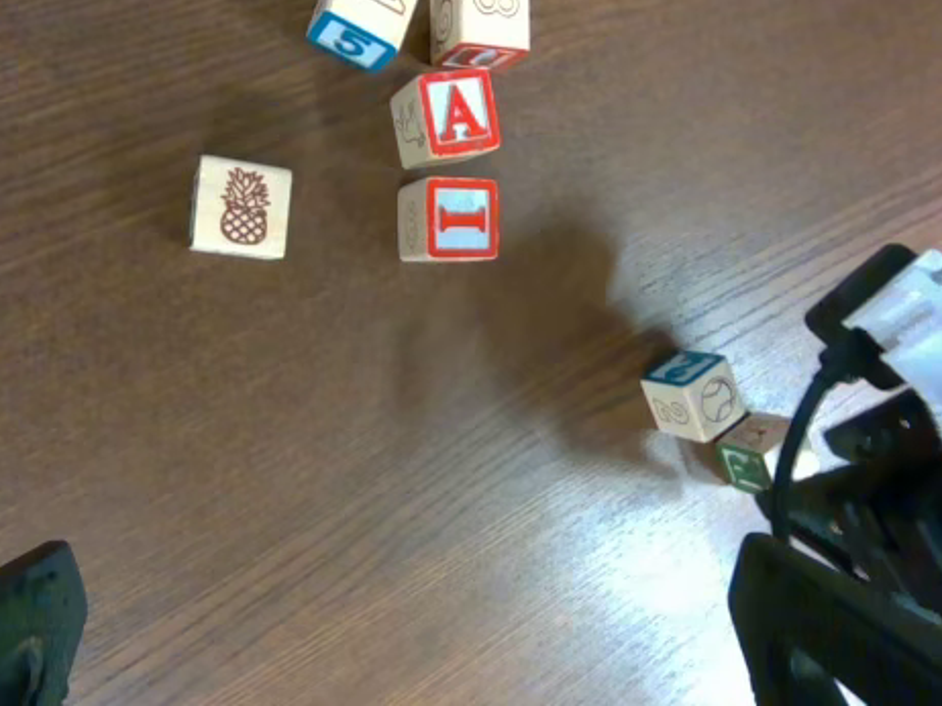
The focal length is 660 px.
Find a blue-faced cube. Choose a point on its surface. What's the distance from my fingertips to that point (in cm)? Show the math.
Where the fingertips would meet: at (404, 574), depth ≈ 9.5 cm
Blue-faced cube: at (692, 396), depth ≈ 29.5 cm
Ahead = object depth - fingertip depth = 29.5 - 9.5 = 20.0 cm
Right of the fingertips ≈ 12.6 cm
Down from the fingertips ≈ -0.8 cm
Straight-line distance = √(ahead² + right² + down²) = √(20.0² + 12.6² + (-0.8)²) = 23.7 cm
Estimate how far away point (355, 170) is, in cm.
26.7
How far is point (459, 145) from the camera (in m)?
0.250
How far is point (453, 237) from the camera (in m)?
0.251
